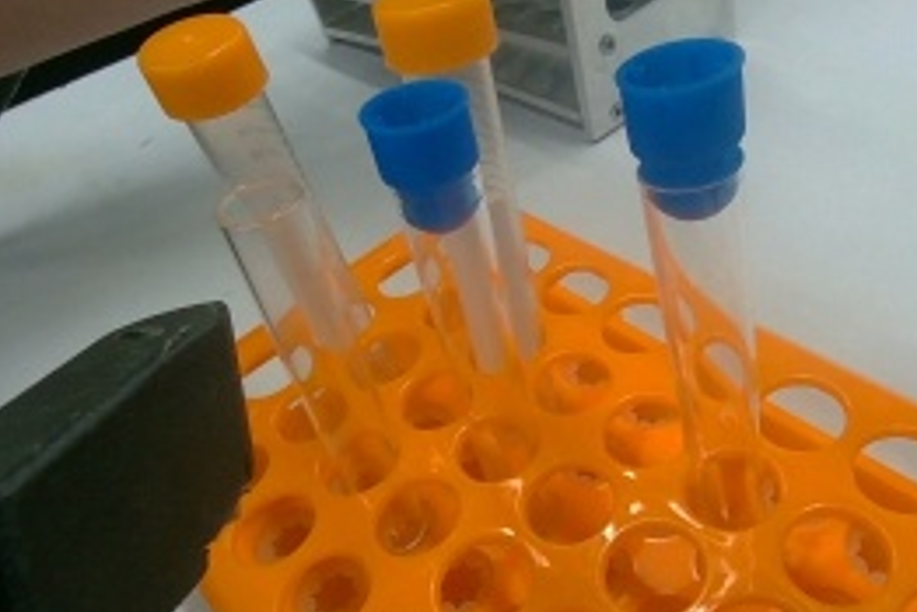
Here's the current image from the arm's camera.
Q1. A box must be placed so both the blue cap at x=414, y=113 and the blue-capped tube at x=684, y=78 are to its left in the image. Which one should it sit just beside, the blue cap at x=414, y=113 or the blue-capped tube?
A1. The blue-capped tube.

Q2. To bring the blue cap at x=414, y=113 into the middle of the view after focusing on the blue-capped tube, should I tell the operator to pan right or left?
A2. Left.

